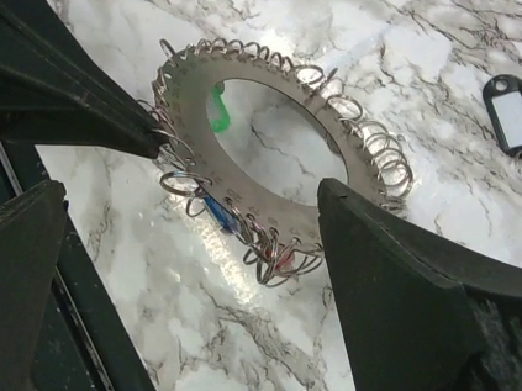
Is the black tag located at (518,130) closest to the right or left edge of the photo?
right
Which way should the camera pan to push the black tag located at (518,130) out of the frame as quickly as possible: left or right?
left
